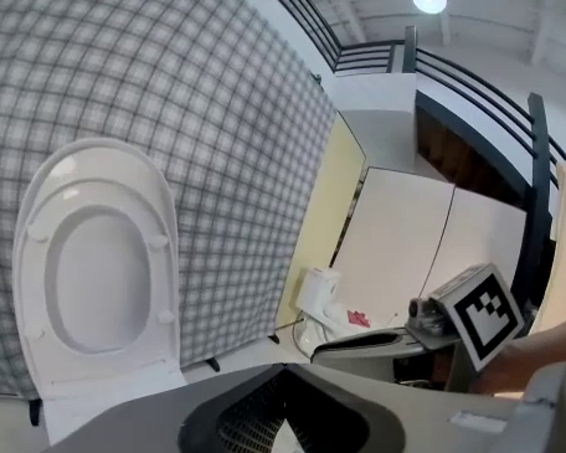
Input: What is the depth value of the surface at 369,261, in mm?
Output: 1636
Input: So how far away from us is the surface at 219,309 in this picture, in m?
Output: 0.849
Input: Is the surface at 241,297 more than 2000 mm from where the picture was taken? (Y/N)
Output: N.
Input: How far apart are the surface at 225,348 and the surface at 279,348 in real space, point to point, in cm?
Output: 45.9
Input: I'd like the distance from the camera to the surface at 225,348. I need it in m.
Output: 0.933
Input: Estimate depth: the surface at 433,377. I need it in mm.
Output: 91
